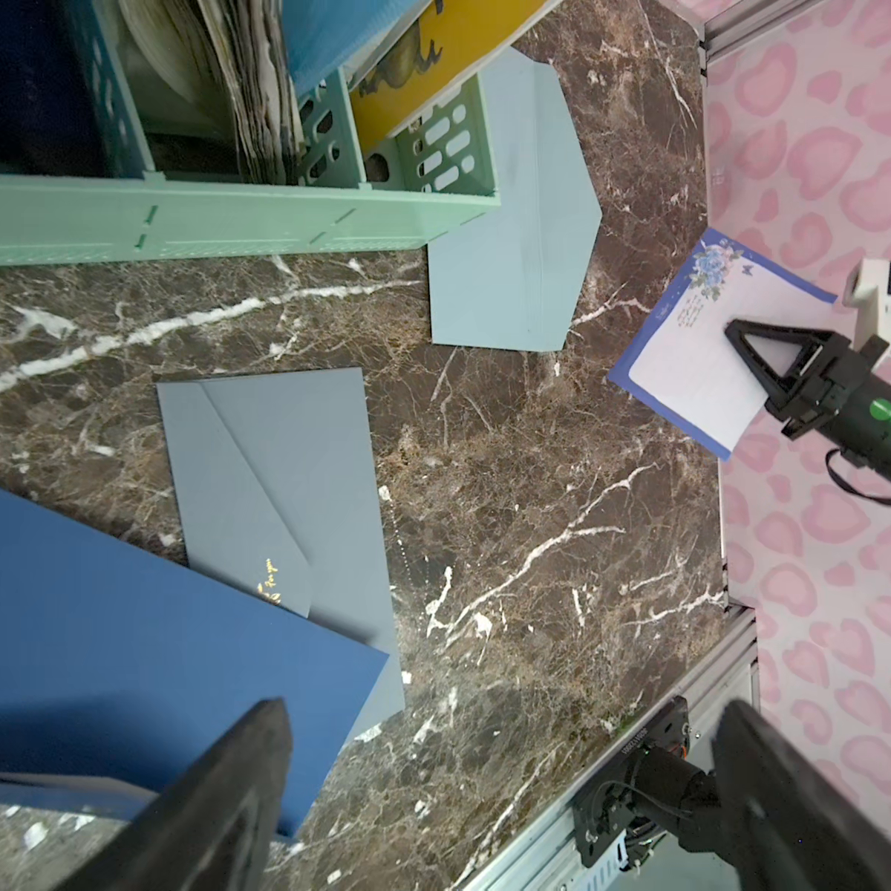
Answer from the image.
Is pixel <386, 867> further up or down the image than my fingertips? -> Down
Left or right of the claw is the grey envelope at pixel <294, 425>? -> Left
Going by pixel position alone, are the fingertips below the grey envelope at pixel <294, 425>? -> Yes
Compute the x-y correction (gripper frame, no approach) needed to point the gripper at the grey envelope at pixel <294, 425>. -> Left 12.1 cm; down 3.4 cm
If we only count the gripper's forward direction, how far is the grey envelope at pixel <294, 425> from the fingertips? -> Around 20.2 cm
